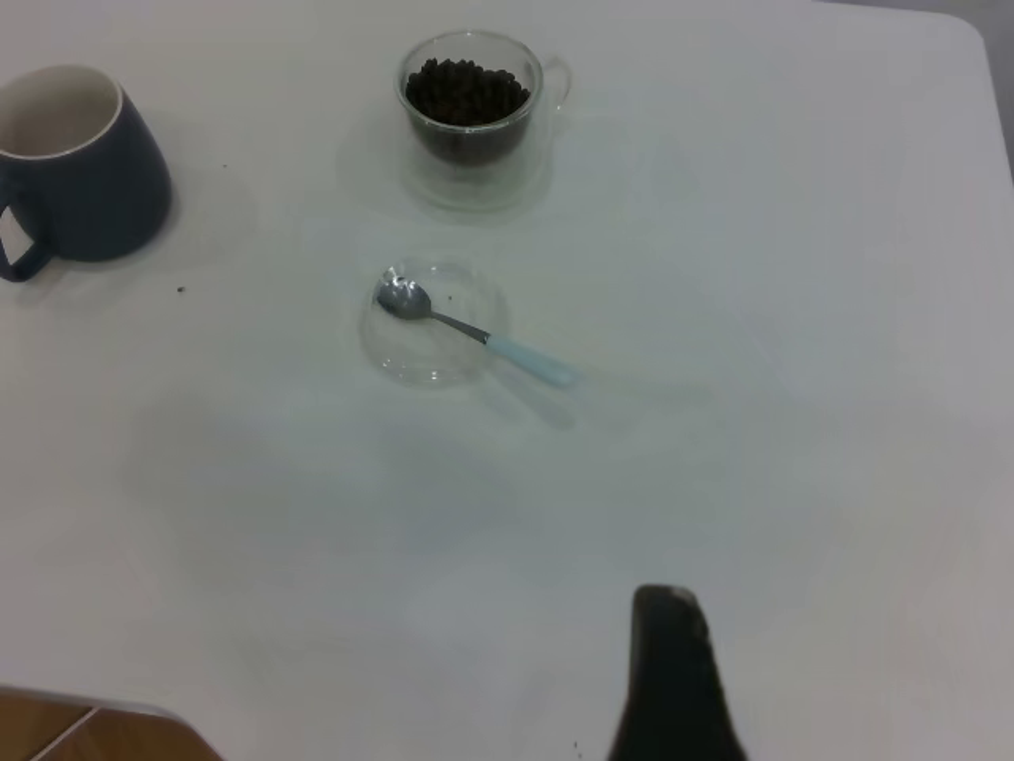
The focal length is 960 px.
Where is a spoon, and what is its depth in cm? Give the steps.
Pixel: (400, 294)
Opposite edges: (378, 285), (573, 383)
Size in the image = √((573 - 378)² + (383 - 285)²) = 218 px
Actual size ≈ 13.2 cm
Distance from the camera = focal length × actual size / size in the image = 960 × 13.2 / 218 = 58.1 cm
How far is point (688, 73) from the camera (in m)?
0.680
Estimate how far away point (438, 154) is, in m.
0.581
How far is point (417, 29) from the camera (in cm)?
70.6
